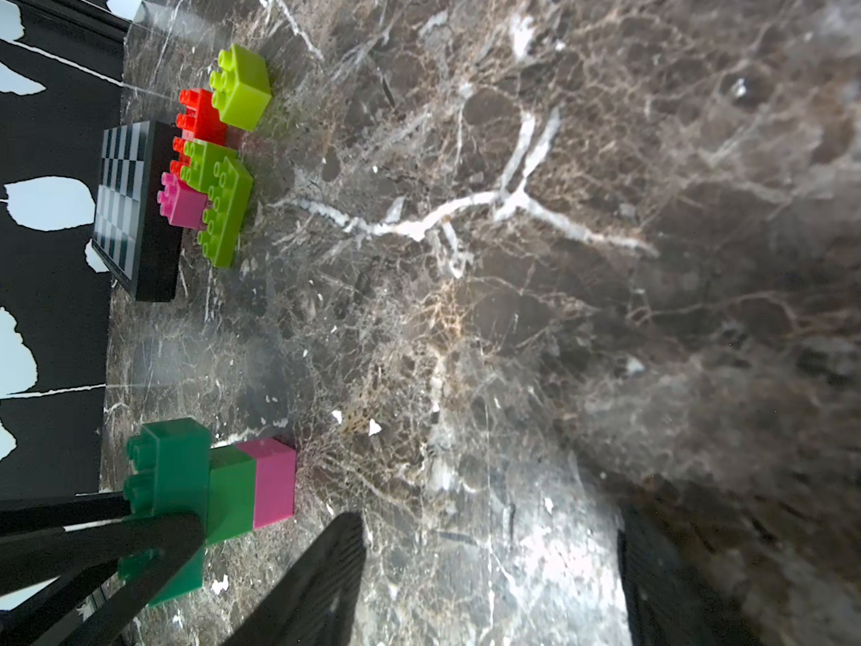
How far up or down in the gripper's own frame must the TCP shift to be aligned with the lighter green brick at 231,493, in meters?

It's 0.070 meters down.

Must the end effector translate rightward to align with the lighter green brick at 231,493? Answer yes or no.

no

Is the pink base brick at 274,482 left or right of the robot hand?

Left!

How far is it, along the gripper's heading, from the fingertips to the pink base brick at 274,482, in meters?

That'd be 0.076 meters.

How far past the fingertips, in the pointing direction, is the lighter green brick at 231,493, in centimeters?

Roughly 6.5 centimeters ahead of the tips.

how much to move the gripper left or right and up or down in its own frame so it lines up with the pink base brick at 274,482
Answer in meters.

It's 0.107 meters left and 0.076 meters down.

